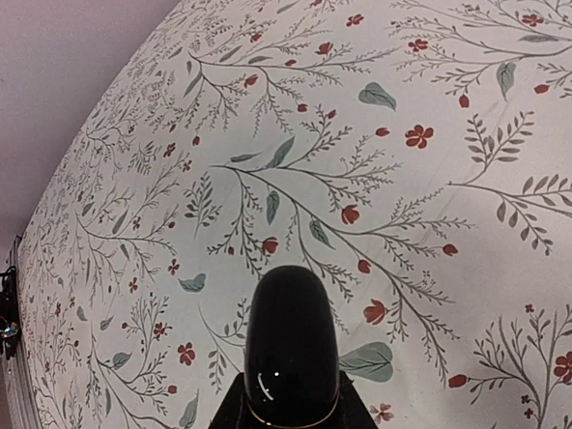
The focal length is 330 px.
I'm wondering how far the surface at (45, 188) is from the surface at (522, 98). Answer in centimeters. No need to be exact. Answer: Roughly 81 cm.
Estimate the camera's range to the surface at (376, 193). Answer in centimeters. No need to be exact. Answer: Somewhere near 18 cm.
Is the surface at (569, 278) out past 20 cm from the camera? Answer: no
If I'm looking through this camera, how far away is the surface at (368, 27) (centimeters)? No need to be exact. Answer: About 23 cm.
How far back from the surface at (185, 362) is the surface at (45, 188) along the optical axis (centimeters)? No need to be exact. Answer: The surface at (45, 188) is 40 cm farther back.
